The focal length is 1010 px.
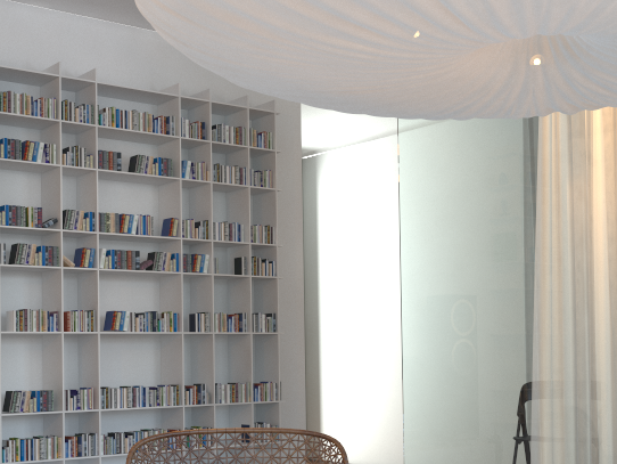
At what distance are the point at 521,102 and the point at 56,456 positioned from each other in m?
3.52

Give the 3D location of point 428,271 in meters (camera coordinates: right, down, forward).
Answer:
(0.42, 0.14, 3.62)

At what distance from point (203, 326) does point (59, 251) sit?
95 centimetres

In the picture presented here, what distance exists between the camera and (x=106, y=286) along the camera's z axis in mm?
5409

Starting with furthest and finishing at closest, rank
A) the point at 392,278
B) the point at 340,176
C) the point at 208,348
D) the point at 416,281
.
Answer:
the point at 340,176
the point at 392,278
the point at 208,348
the point at 416,281

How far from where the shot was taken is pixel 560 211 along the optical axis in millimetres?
3217

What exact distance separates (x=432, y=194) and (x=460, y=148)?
193mm

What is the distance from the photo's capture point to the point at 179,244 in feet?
18.0

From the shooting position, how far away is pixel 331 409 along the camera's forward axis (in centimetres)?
885

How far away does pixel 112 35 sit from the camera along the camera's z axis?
5.61 metres

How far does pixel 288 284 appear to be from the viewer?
624cm

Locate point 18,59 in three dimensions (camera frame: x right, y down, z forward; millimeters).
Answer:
(-1502, -888, 5233)

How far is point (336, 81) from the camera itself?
6.34 ft

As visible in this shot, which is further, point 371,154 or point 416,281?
point 371,154

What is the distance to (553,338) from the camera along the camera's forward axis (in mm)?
3196

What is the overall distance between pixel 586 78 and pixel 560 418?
1.46 metres

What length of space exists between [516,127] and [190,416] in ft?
9.84

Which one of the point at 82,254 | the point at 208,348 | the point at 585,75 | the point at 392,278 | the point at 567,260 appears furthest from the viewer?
the point at 392,278

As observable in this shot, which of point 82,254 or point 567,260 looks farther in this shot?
point 82,254

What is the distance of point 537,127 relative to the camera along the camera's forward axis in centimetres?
331

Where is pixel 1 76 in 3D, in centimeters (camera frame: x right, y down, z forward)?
(-155, -78, 509)

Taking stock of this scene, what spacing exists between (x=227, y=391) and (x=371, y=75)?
3.94m

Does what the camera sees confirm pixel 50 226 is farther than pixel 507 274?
Yes
